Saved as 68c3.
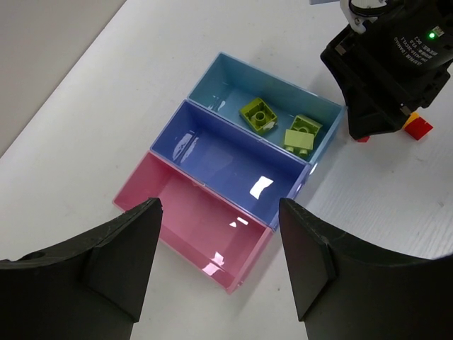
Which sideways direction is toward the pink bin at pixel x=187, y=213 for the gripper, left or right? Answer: left
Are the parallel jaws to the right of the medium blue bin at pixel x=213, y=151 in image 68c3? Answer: yep
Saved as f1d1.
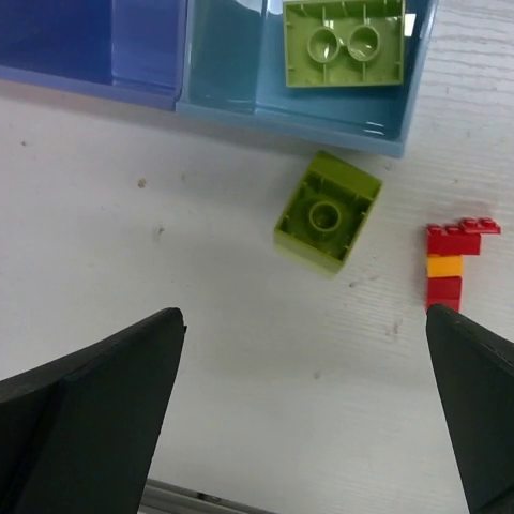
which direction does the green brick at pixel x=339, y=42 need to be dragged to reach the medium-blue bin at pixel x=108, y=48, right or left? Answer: left
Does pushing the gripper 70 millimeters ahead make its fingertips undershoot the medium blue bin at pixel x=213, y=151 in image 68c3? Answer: yep
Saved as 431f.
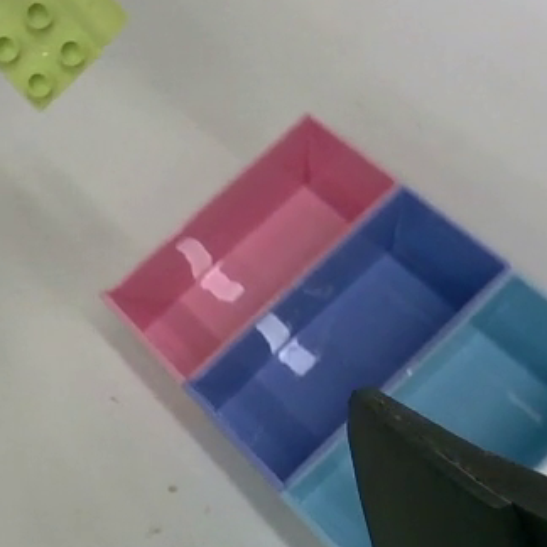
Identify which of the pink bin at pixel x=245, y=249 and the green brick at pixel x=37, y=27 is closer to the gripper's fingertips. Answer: green brick
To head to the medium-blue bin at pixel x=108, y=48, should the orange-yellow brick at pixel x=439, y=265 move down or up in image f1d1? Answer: up
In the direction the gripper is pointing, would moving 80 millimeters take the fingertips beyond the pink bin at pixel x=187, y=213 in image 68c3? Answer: nope
